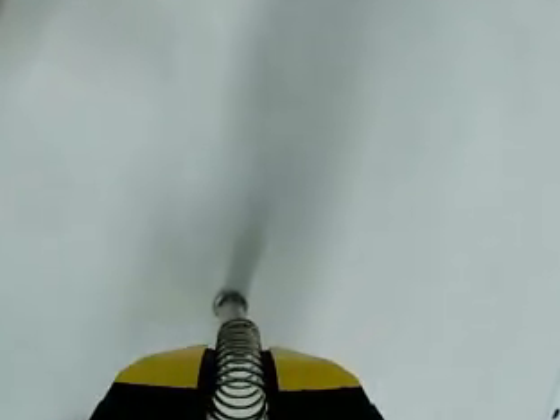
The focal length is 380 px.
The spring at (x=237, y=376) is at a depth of 0.109m.
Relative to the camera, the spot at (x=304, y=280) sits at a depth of 0.191m.
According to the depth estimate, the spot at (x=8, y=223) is 0.163m from the camera.
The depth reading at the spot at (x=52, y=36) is 0.171m.
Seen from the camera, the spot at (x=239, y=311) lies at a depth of 0.182m.
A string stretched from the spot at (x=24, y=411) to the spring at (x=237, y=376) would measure 0.155m.
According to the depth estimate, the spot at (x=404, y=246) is 0.202m from the camera.
